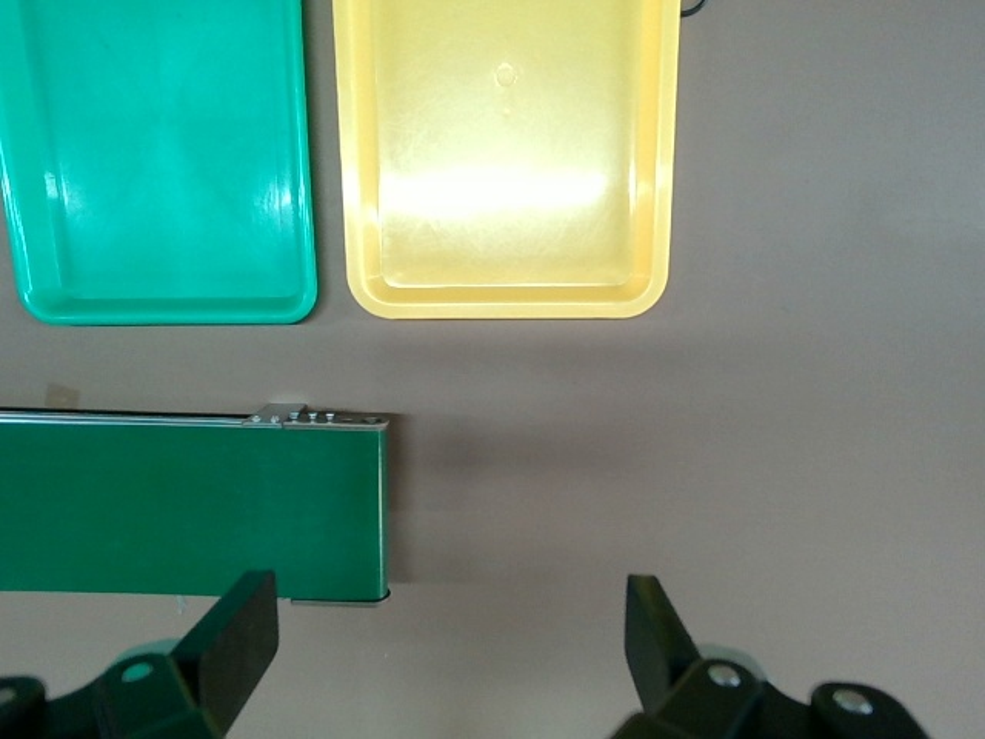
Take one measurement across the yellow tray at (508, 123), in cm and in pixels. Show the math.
Actual size ≈ 26.3 cm
Edges: (342, 159), (671, 159)
Size in pixels = 671 − 342 = 329 px
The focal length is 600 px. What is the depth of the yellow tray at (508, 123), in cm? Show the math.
Distance = focal length × actual size / size in pixels = 600 × 26.3 / 329 = 48.0 cm
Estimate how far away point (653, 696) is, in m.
0.12
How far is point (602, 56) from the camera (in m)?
0.48
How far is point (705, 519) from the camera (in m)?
0.56
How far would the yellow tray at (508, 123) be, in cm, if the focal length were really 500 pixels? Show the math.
Distance = focal length × actual size / size in pixels = 500 × 26.3 / 329 = 40.0 cm
